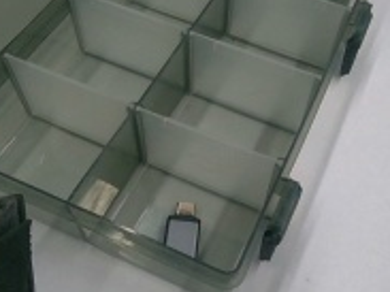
Which is at a greater distance from the camera, the spot at (120, 240) or the organizer box at (83, 62)? -> the organizer box at (83, 62)
Where along the depth axis is the spot at (150, 160), counting from the camera? -> approx. 21.6 centimetres
Please compare the spot at (50, 150) and the spot at (373, 278) and say which is nearer to the camera. -> the spot at (373, 278)
Kindly provide the distance between the organizer box at (83, 62) and the spot at (137, 16). -> approx. 5.1 centimetres
